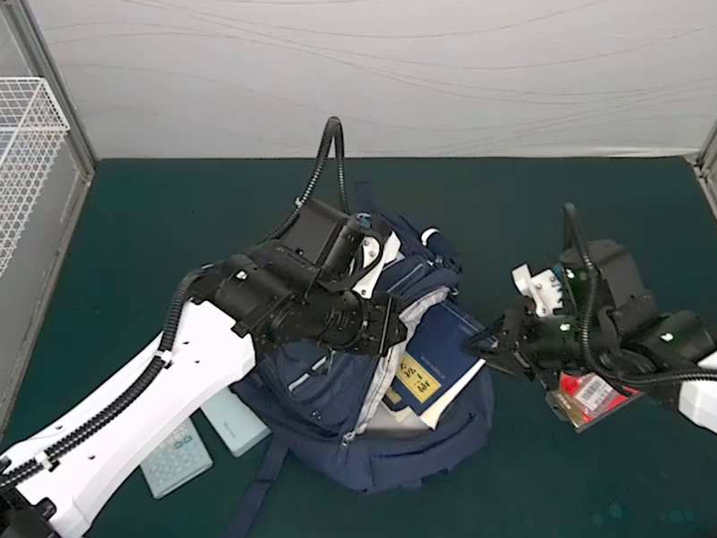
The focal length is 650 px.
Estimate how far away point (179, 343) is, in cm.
49.4
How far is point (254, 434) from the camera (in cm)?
88.2
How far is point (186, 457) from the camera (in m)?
0.86
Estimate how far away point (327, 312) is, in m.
0.62
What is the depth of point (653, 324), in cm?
63.3
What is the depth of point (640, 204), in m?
1.20
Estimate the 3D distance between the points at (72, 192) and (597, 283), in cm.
99.6
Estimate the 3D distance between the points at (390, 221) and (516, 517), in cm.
47.6
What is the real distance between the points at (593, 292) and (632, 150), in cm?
73.9
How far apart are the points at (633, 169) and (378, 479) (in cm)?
80.9
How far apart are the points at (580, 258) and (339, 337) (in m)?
0.25
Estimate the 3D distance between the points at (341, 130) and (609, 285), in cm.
30.5
